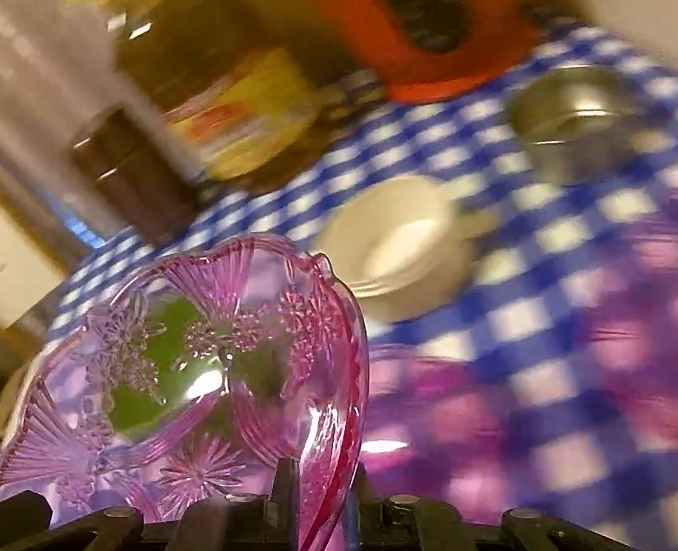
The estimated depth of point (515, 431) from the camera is 0.304 meters.
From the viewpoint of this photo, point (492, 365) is 0.345 meters away.
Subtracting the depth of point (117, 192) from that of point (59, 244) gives 1.033 meters.
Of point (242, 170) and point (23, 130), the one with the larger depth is point (23, 130).
